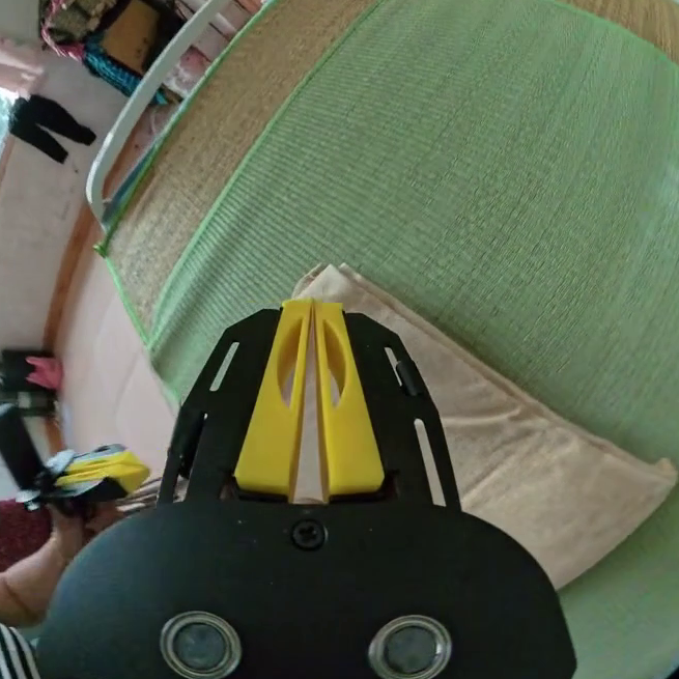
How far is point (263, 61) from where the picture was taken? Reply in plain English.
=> From the viewpoint of this photo, point (263, 61) is 0.372 m away.
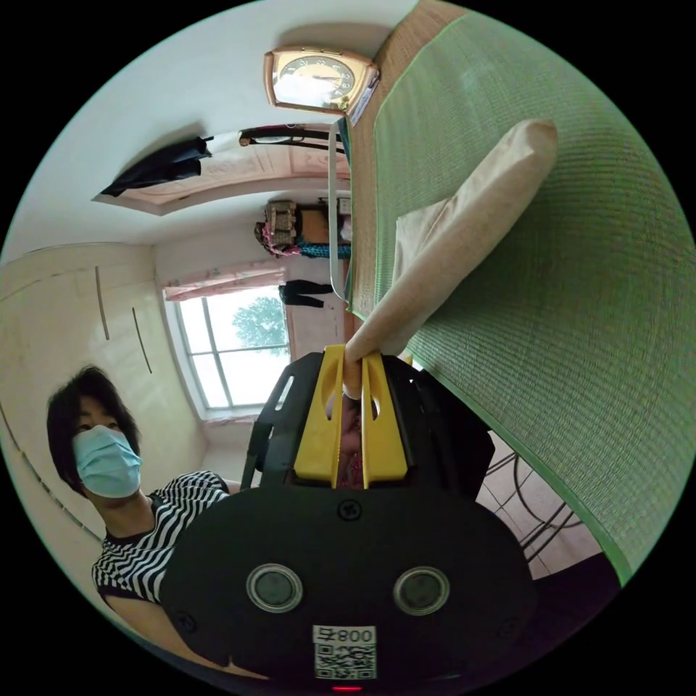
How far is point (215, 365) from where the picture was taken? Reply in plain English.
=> From the viewpoint of this photo, point (215, 365) is 4.279 m away.
